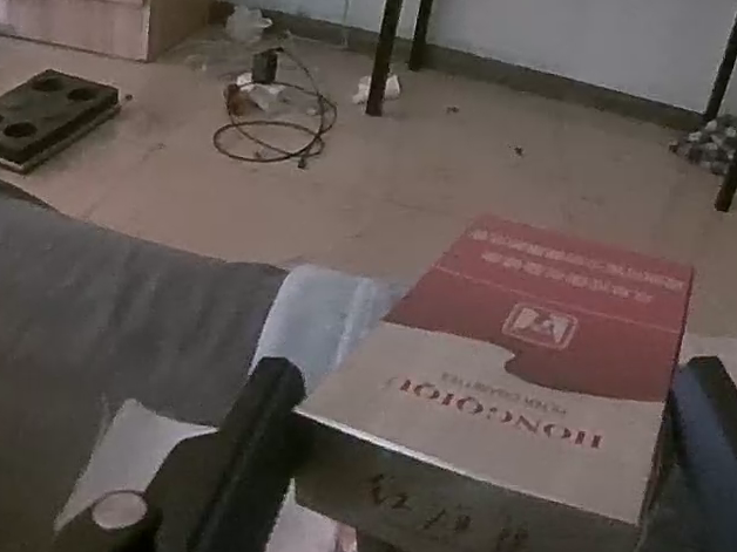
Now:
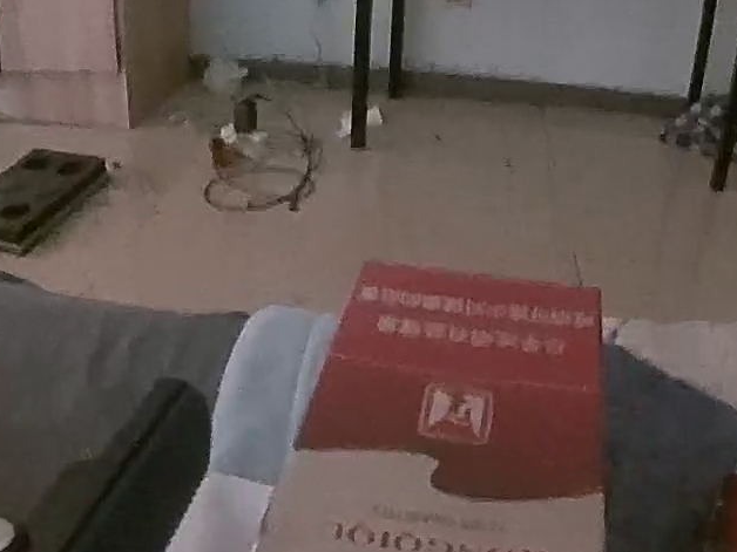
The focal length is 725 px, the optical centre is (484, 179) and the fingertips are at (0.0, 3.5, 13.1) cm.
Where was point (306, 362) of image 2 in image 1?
[350, 325]
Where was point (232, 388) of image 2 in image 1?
[273, 340]
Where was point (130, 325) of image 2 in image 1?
[159, 264]
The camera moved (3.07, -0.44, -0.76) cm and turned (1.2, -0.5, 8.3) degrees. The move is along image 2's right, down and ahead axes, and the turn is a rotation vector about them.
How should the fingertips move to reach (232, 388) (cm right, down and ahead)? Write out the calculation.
In image 1: (273, 340)
Lens distortion: too large to triangulate
Depth: about 26.3 cm
Right of the camera: about -9.8 cm
Down from the camera: about 8.2 cm
Offset = (right, down, depth) - fingertips = (-9.8, 8.2, 26.3) - (0.0, 3.5, 13.1) = (-9.8, 4.7, 13.2) cm
Is that point where the fingertips would close? no
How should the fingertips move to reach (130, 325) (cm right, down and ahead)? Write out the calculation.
In image 1: (159, 264)
Lens distortion: too large to triangulate
Depth: about 29.2 cm
Right of the camera: about -15.8 cm
Down from the camera: about 6.5 cm
Offset = (right, down, depth) - fingertips = (-15.8, 6.5, 29.2) - (0.0, 3.5, 13.1) = (-15.8, 3.0, 16.1) cm
Is that point where the fingertips would close? no
